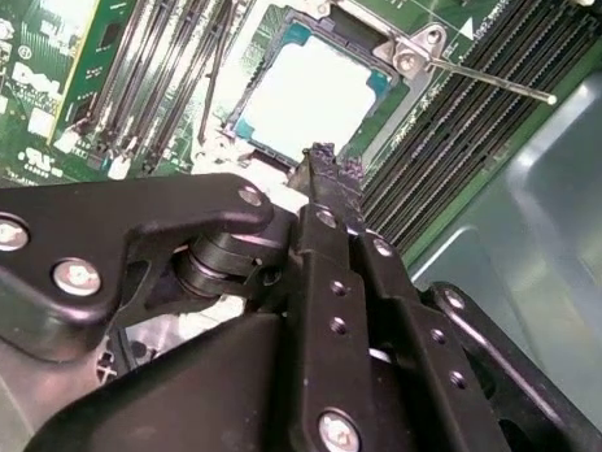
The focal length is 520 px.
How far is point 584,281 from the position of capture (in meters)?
0.173

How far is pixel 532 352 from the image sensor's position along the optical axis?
0.582 ft

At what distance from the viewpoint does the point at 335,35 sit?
0.195 m

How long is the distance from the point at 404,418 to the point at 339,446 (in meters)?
0.024

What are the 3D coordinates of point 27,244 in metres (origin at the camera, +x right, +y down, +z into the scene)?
(-0.038, 0.003, 0.069)

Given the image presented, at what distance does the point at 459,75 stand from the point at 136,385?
0.186 m

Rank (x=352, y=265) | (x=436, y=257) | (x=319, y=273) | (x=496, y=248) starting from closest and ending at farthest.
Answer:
(x=319, y=273), (x=352, y=265), (x=496, y=248), (x=436, y=257)

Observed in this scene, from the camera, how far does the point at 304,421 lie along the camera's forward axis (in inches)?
2.42

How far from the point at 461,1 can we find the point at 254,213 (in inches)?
5.34

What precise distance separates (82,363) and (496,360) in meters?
0.079

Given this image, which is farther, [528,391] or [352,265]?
[352,265]

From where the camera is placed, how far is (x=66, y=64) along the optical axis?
0.675 ft

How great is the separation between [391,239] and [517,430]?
0.509 ft

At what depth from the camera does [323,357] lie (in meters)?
0.074

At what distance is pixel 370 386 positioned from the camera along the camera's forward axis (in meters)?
0.074

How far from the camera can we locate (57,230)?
74mm

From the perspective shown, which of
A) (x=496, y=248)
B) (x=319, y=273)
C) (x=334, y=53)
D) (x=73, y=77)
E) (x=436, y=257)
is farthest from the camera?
(x=436, y=257)

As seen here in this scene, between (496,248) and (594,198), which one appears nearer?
(594,198)

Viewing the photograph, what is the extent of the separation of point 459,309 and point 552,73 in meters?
0.135

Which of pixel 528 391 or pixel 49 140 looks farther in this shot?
pixel 49 140

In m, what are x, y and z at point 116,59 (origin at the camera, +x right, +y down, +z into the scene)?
(-0.073, -0.066, 0.199)

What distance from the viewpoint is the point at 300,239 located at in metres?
0.108

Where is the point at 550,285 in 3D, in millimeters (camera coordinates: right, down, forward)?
(88, 21, 184)
